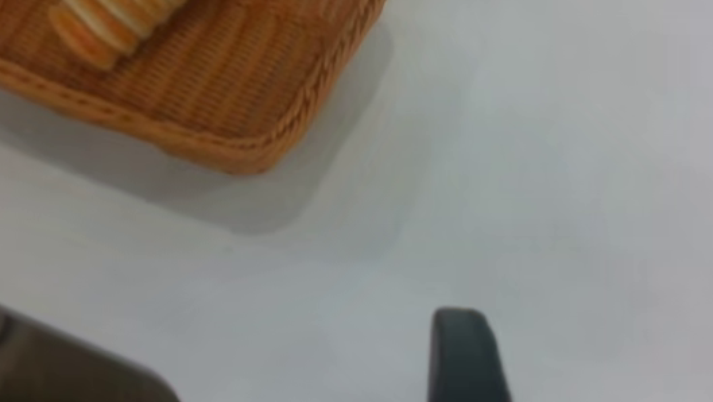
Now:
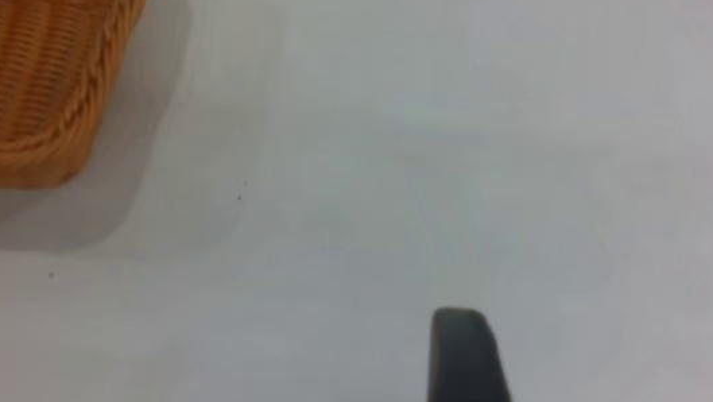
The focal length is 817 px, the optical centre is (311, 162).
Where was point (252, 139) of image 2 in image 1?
[421, 175]
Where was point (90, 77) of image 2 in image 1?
[305, 98]
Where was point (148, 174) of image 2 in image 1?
[325, 184]
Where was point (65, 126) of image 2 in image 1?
[276, 136]
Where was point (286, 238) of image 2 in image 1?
[432, 270]
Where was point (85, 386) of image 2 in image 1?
[237, 351]
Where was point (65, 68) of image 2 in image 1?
[277, 76]
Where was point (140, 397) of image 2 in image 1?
[280, 373]
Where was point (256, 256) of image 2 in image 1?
[402, 280]
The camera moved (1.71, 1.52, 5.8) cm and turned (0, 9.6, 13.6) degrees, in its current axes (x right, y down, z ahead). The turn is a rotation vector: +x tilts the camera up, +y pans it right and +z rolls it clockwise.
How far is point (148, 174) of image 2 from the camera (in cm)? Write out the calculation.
Match in image 1: (325, 184)
Lens distortion: small
With the camera's turn undone = (325, 184) rotated by (0, -9.6, -13.6) degrees = (193, 197)
Parallax in x = 193 - 148 = 45 px
Pixels from centre = 193 - 311 = -118 px
Depth = (focal length × move right - pixels from centre × move ahead) / parallax = (817 × 1.71 - (-118) × 5.8) / 45 = (1397.07 - (-684.4)) / 45 = 2081.47 / 45 = 46.3 cm
